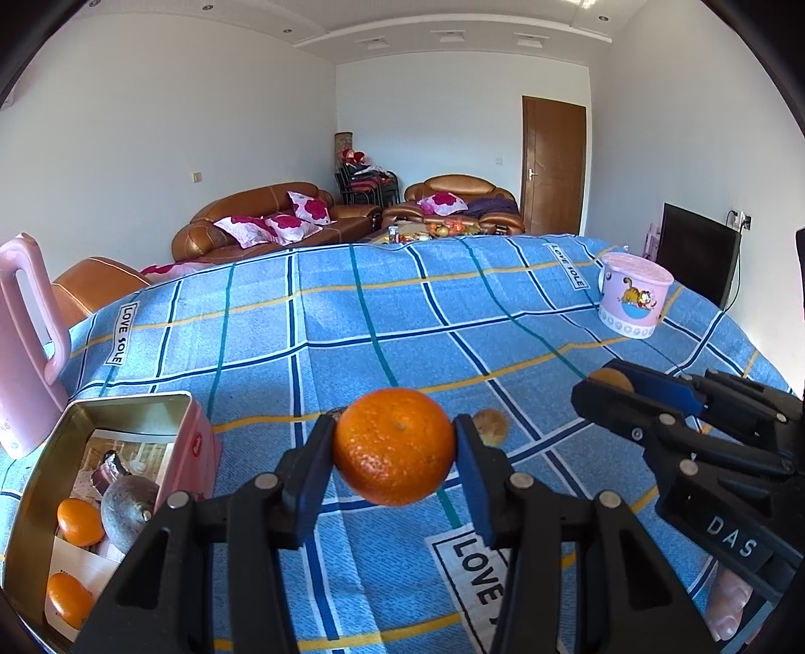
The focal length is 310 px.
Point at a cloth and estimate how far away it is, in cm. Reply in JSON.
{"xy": [352, 342], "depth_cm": 28.5}
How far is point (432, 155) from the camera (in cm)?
357.0
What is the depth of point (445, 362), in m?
0.266
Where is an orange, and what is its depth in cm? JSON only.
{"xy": [394, 445], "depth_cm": 9.8}
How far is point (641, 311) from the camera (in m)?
0.276
